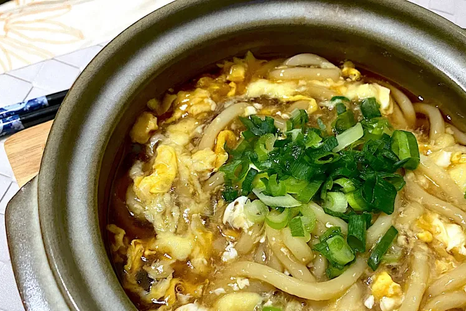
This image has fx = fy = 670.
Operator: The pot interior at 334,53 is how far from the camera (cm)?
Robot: The depth is 28.9 centimetres.
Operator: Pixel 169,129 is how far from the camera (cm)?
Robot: The depth is 27.3 centimetres.
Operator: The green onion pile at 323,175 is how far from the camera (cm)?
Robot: The depth is 25.3 centimetres.
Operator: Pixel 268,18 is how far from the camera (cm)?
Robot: The depth is 26.8 centimetres.
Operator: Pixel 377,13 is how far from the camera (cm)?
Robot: The depth is 26.9 centimetres.
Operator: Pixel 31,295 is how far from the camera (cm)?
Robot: The depth is 21.5 centimetres.
